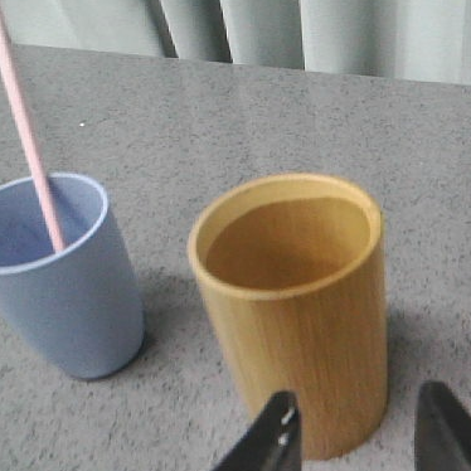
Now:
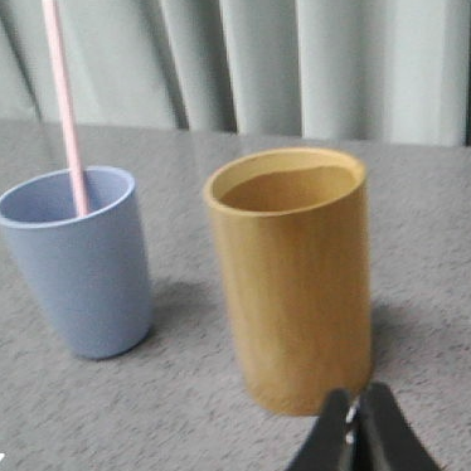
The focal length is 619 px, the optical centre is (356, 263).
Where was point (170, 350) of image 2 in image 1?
[167, 369]
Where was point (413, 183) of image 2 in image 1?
[431, 139]
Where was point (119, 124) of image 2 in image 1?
[98, 49]
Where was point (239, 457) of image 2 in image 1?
out of view
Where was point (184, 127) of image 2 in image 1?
[171, 55]
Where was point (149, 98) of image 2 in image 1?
[130, 21]
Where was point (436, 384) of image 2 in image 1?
hidden
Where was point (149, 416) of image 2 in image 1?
[146, 458]
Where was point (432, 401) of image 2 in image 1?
hidden
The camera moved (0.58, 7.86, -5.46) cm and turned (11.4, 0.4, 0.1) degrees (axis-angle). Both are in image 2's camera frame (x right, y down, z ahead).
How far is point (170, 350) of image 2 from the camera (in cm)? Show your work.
Match in image 1: (167, 369)
Lens distortion: small
With the camera's turn undone = (167, 369) rotated by (-11.4, -0.4, -0.1) degrees = (152, 503)
Parallax in y = 503 - 350 = 153 px
Pixels from centre = 503 - 263 = 240 px
Depth = (focal length * move down - pixels from centre * move ahead) / parallax = (619 * 7.86 - 240 * (-5.46)) / 153 = (4865.34 - (-1310.4)) / 153 = 6175.74 / 153 = 40.4 cm
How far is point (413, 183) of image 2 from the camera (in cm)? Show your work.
Match in image 1: (431, 139)
Lens distortion: small
With the camera's turn undone = (431, 139) rotated by (-11.4, -0.4, -0.1) degrees = (425, 264)
Parallax in y = 264 - 183 = 81 px
Pixels from centre = 264 - 263 = 1 px
Depth = (focal length * move down - pixels from centre * move ahead) / parallax = (619 * 7.86 - 1 * (-5.46)) / 81 = (4865.34 - (-5.46)) / 81 = 4870.8 / 81 = 60.1 cm
